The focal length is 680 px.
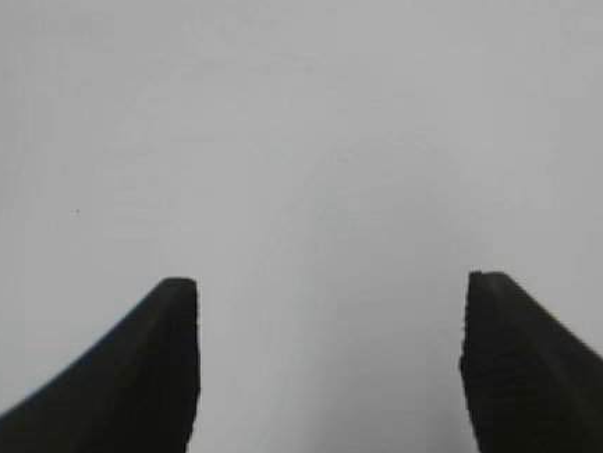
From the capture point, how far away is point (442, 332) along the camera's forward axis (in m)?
0.370

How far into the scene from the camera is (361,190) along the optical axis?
0.422 metres

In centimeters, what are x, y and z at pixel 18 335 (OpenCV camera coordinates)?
(-15.1, 5.8, 38.3)

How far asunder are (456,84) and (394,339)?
0.194 meters

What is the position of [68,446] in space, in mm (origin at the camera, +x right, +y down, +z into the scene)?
(-24, 22, 74)

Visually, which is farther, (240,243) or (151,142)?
(151,142)

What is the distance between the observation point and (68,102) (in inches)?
18.54

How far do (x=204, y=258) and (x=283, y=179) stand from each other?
0.071 m

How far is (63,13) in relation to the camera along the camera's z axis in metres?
0.520

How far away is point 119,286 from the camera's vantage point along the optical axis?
39.5 cm

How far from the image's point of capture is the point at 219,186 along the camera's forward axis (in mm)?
429

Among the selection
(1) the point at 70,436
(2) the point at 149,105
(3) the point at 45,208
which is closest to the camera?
(1) the point at 70,436

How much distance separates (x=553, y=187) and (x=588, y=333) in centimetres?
9.6

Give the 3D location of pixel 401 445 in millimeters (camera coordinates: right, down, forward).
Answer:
(49, 107, 341)

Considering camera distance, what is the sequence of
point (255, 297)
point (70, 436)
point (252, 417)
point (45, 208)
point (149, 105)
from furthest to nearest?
point (149, 105) > point (45, 208) > point (255, 297) > point (252, 417) > point (70, 436)

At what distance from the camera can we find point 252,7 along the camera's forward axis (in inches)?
20.32

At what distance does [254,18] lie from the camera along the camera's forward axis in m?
0.509

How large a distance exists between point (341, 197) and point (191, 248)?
95 millimetres

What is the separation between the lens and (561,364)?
0.285 feet

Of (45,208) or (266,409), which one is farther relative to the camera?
(45,208)

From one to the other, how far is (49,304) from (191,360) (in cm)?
30.1

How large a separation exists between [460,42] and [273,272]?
227 millimetres

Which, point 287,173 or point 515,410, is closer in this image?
point 515,410
